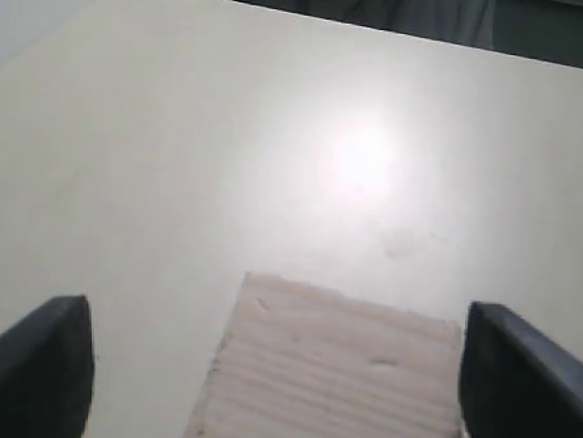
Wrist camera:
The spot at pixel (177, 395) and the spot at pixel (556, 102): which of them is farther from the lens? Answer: The spot at pixel (556, 102)
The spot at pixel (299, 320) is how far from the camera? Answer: About 13.4 cm
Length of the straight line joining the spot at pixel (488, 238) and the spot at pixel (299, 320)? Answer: About 39.9 cm
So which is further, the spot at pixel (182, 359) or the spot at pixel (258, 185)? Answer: The spot at pixel (258, 185)
